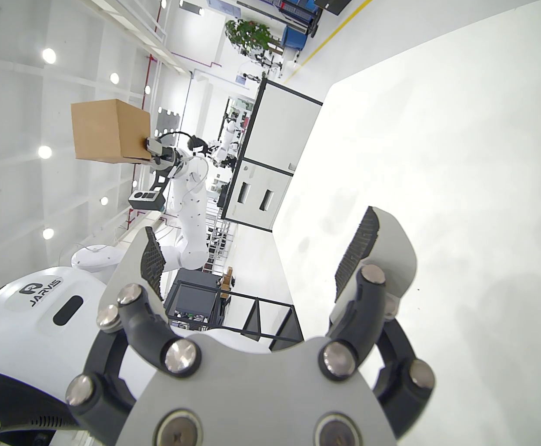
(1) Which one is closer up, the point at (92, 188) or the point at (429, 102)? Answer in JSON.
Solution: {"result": "point at (429, 102)"}
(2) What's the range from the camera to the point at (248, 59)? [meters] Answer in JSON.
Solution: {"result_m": 5.165}
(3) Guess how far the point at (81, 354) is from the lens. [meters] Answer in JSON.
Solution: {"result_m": 0.325}
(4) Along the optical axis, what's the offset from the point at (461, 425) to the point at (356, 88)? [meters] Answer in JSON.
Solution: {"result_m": 0.368}
